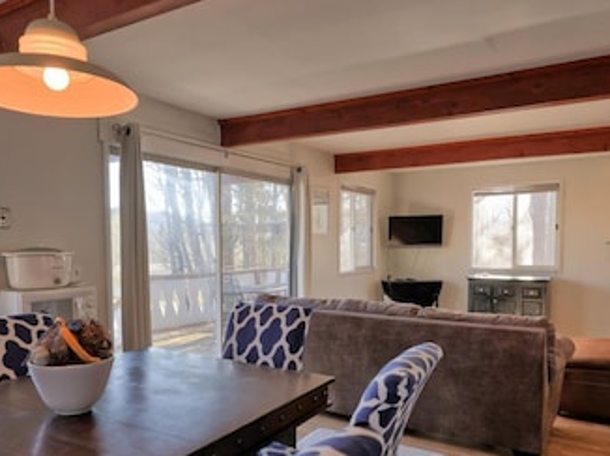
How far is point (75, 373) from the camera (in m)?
1.510
